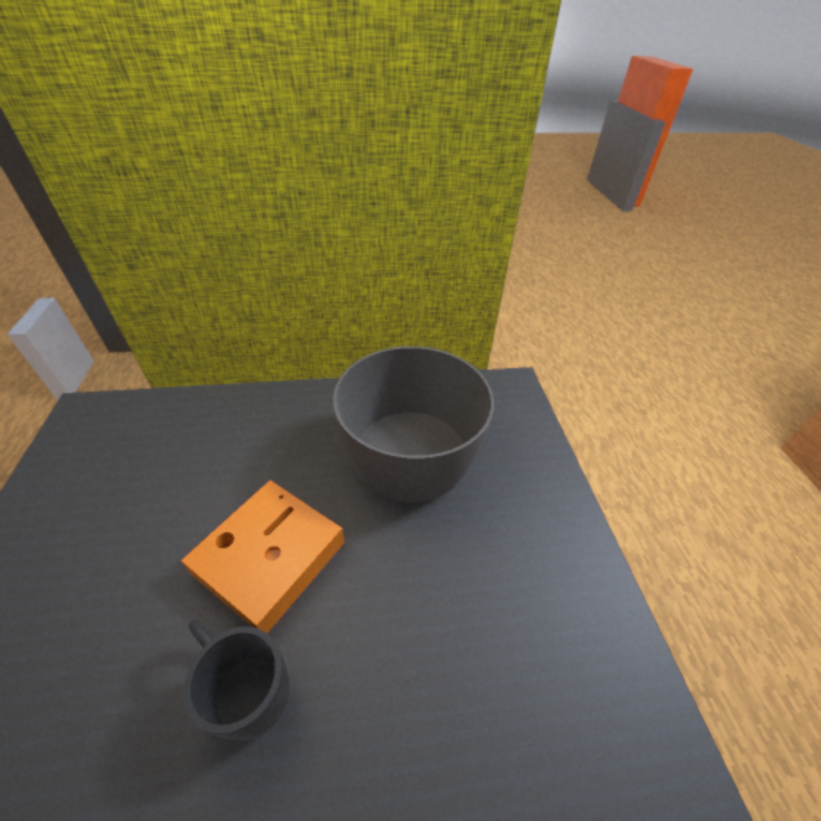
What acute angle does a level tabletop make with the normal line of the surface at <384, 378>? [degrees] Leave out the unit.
8
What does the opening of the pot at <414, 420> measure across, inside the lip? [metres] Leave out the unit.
0.176
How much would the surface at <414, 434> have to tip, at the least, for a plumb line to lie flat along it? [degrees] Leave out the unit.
90
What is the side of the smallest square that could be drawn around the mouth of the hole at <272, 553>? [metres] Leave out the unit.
0.016
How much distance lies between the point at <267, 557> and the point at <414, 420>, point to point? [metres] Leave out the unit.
0.264
